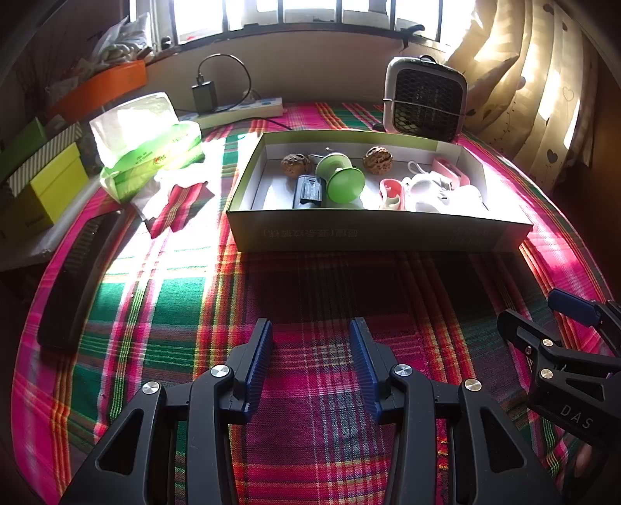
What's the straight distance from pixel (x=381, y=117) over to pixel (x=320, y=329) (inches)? 17.2 in
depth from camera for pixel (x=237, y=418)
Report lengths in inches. 2.5 in
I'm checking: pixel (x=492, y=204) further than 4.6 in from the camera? yes
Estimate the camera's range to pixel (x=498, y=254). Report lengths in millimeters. 159 mm
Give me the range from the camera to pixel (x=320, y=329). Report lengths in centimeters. 12.7 cm
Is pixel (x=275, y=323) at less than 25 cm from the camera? yes
